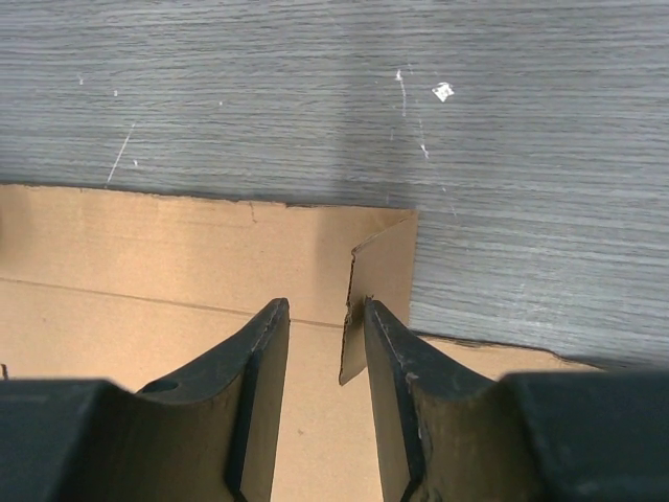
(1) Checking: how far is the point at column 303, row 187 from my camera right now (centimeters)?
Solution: 19
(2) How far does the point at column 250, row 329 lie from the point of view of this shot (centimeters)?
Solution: 11
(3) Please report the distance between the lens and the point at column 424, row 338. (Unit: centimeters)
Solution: 19
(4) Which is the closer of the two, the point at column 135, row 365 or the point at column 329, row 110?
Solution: point at column 329, row 110
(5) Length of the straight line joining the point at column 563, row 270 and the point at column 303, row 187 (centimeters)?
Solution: 12
